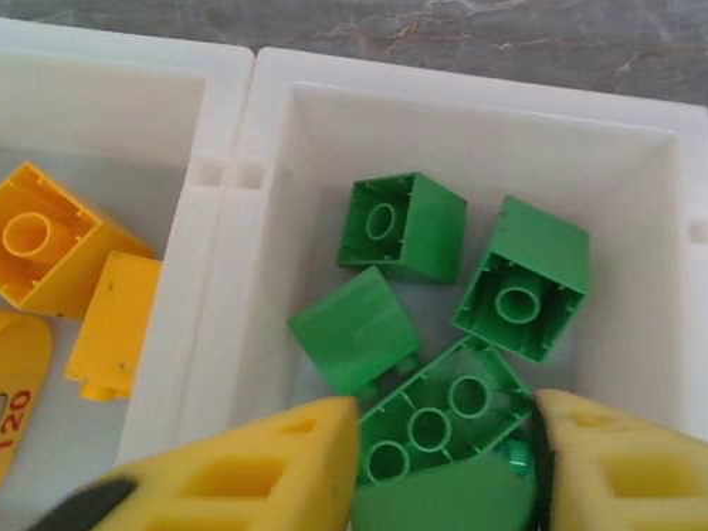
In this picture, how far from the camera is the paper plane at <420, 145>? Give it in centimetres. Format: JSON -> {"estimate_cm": null}
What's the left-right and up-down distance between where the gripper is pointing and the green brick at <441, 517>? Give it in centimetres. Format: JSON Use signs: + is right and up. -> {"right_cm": 0.0, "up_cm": -1.1}
